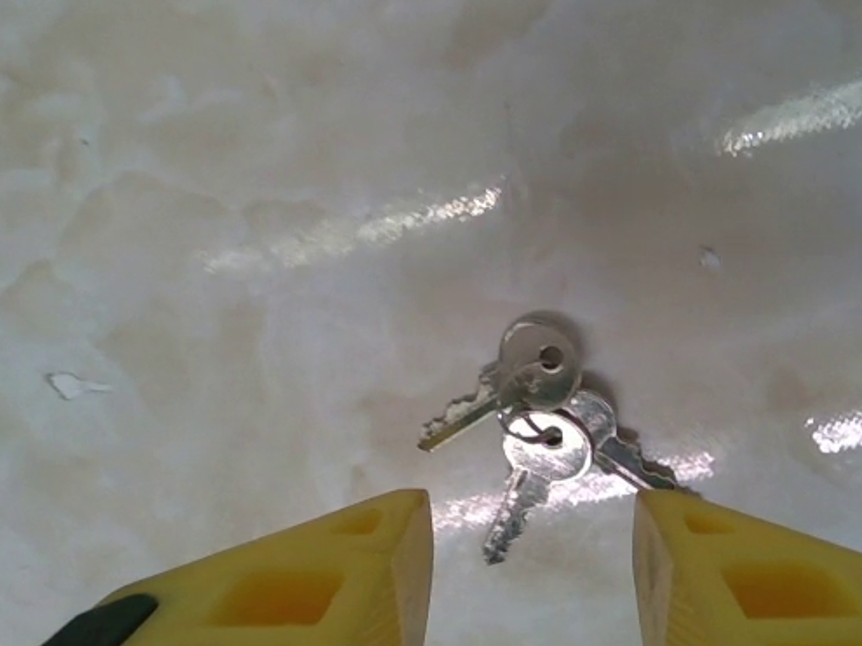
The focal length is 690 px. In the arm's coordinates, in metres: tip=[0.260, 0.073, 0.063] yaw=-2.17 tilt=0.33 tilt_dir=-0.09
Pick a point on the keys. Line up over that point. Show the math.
Keys: at (540, 352)
Where the gripper would land: (571, 389)
Gap right in the picture ≈ -0.007 m
Gap up in the picture ≈ 0.009 m
Picture right, in the arm's axes = (cos(yaw), sin(yaw)) = (cos(-2.17), sin(-2.17)) = (-0.564, -0.826)
Picture up, in the arm's axes = (-sin(yaw), cos(yaw)) = (0.826, -0.564)
Move = gap right × picture right + gap up × picture up = -0.007 × (-0.564, -0.826) + 0.009 × (0.826, -0.564) = (0.011, 0.001) m
Target = tip + move = (0.260, 0.073) + (0.011, 0.001) = (0.271, 0.074) m
Length of the move = √(0.011² + 0.001²) = 0.011 m
Lined up to begin with (within 0.02 m)? 0.011 < 0.02, so yes
